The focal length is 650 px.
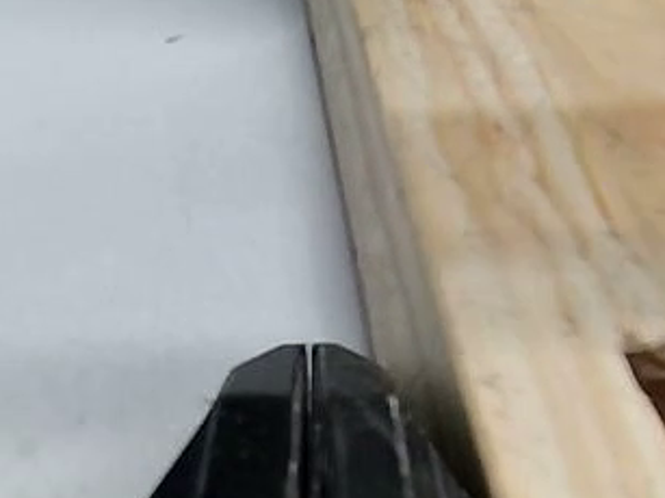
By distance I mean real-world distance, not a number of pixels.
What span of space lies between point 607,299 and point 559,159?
29mm

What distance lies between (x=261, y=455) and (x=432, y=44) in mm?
90

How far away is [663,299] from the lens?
0.092m

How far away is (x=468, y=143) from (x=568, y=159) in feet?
0.053

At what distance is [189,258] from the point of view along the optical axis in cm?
12.3

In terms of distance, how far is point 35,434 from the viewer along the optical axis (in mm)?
94

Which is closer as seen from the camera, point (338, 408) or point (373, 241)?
point (338, 408)

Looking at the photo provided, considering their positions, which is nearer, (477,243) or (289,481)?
(289,481)

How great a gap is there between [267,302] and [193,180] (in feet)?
0.118

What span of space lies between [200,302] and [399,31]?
0.212ft

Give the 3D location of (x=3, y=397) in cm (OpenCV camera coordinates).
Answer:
(-5.1, 2.3, 9.8)

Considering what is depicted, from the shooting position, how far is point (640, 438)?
3.06 inches

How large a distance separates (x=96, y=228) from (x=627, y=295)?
9.3 centimetres

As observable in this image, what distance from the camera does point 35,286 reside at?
113mm

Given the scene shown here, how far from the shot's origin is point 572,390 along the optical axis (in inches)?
3.19

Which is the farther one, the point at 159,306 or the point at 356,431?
the point at 159,306

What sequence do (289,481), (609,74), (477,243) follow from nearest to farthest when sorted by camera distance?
1. (289,481)
2. (477,243)
3. (609,74)

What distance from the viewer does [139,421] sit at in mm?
98

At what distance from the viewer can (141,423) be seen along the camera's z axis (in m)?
0.098

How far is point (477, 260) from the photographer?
9.3cm

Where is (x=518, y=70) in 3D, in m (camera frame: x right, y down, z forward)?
(0.034, -0.033, 0.126)

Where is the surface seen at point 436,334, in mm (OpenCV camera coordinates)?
(14, 11, 87)

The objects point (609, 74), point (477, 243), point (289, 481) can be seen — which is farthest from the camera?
point (609, 74)
